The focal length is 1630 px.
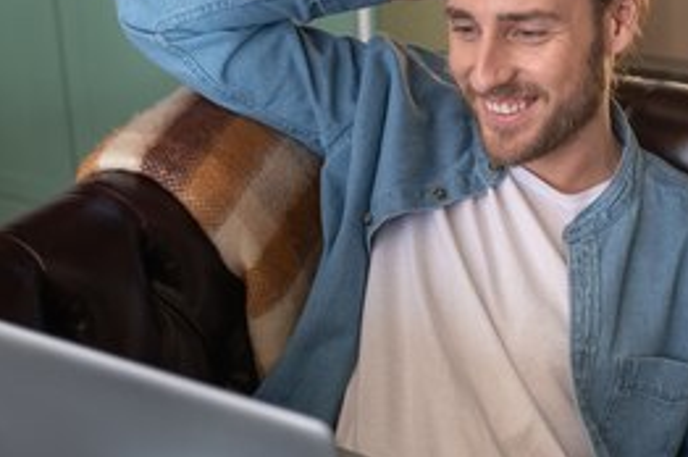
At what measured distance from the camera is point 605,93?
163 cm

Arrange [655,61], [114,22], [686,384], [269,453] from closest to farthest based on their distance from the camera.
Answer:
[269,453]
[686,384]
[114,22]
[655,61]

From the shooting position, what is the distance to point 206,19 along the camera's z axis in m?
1.76

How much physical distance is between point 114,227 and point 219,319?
161 mm

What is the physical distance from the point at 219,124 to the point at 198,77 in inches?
2.4

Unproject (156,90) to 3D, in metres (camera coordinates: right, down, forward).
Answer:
(-0.39, -0.29, 3.43)

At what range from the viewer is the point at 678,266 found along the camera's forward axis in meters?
1.61

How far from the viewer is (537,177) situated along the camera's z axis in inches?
65.8

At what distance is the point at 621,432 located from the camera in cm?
159

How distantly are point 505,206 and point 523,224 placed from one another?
0.03 meters

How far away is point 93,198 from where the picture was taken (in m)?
1.71

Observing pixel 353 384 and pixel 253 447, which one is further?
pixel 353 384

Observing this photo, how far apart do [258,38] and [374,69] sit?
0.13 metres

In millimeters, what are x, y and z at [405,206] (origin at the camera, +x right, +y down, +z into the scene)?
(63, -23, 1663)

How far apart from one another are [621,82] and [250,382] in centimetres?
54

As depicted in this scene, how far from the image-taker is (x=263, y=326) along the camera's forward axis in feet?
5.74

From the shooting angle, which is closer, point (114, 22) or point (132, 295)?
point (132, 295)

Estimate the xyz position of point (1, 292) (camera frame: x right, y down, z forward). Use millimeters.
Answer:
(-317, 59, 1550)

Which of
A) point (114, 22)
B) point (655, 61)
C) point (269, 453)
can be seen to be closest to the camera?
point (269, 453)

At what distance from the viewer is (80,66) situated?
3518 mm

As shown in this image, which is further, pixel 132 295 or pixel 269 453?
pixel 132 295

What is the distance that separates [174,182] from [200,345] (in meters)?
0.17

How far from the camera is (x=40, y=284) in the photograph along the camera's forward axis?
1597 millimetres
